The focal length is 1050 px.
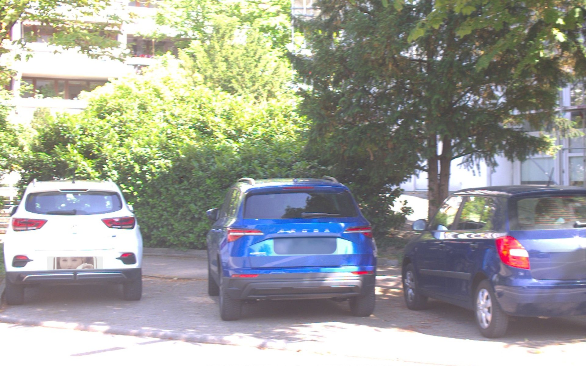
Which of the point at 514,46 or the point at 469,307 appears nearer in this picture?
the point at 469,307

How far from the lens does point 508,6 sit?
47.7 feet

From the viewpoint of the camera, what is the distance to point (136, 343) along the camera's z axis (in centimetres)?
1040

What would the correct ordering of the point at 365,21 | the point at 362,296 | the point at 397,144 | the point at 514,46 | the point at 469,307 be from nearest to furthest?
the point at 469,307 → the point at 362,296 → the point at 514,46 → the point at 365,21 → the point at 397,144

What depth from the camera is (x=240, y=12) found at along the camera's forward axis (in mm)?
53206

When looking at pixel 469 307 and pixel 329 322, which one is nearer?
pixel 469 307

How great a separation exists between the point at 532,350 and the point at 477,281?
1240 millimetres

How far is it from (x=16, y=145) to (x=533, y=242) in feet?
58.4

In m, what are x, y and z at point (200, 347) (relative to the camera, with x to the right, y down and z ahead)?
(-0.88, 1.64, 10.23)

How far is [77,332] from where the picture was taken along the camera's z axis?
11201 mm

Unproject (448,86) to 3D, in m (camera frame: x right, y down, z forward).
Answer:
(2.36, -1.38, 15.70)

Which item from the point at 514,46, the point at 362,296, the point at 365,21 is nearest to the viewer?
the point at 362,296

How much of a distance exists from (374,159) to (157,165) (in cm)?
444

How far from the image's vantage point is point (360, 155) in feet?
63.5

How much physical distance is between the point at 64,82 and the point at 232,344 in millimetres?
45397

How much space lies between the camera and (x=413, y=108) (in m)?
16.4

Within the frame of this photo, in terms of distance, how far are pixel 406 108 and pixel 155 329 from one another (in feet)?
22.3

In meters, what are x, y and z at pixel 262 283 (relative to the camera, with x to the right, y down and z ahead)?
(-0.31, 1.11, 11.17)

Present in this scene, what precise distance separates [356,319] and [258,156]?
830 cm

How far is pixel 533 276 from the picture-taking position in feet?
32.3

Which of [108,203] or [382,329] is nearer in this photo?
[382,329]

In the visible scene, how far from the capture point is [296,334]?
10.8 meters

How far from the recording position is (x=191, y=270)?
17673 millimetres
